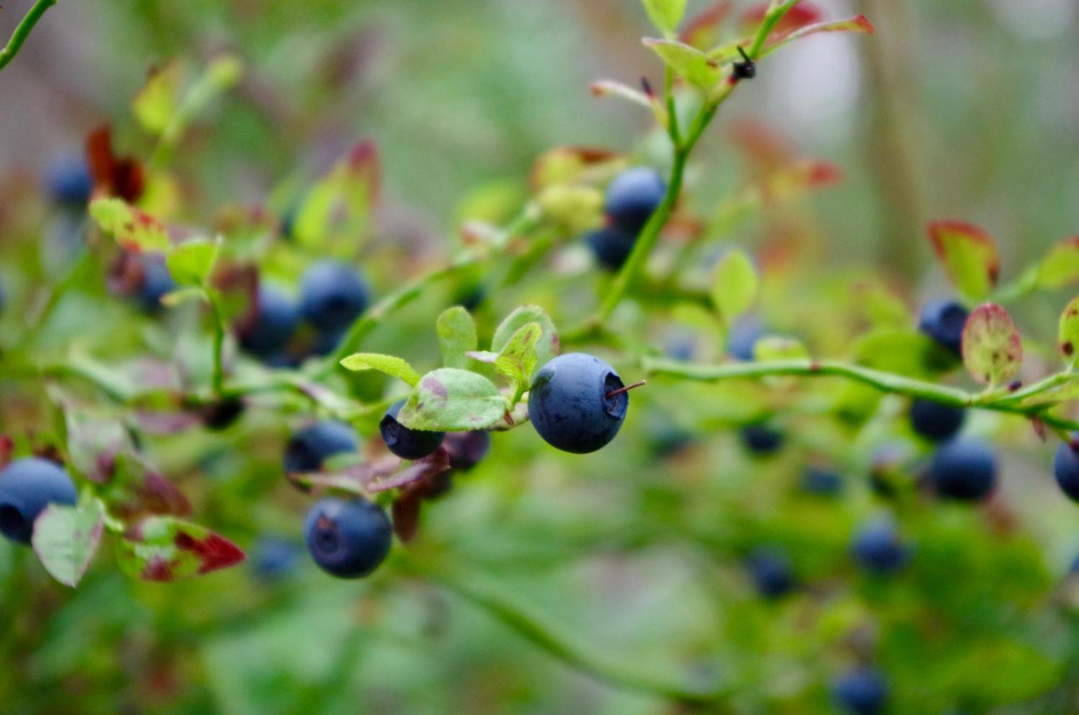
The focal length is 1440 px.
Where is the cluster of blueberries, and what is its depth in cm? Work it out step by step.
Location: (626, 214)
Edge pixels: (600, 264), (649, 169)
Apparent size = sqrt((649 - 600)**2 + (264 - 169)**2) = 107 px
Real size ~ 1.1 cm
Depth = focal length * real size / apparent size = 1440 * 1.1 / 107 = 14.8 cm
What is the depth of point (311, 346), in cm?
16.6
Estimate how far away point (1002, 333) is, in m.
0.129
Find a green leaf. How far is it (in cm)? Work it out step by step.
Location: (173, 550)
Edge pixels: (116, 549), (243, 552)
Apparent size = sqrt((243 - 116)**2 + (552 - 549)**2) = 127 px
Real size ~ 1.1 cm
Depth = focal length * real size / apparent size = 1440 * 1.1 / 127 = 12.5 cm
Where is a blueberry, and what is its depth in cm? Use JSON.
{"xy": [577, 403], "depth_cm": 11.4}
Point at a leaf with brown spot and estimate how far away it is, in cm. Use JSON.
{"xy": [991, 346], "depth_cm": 12.9}
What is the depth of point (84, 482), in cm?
13.5
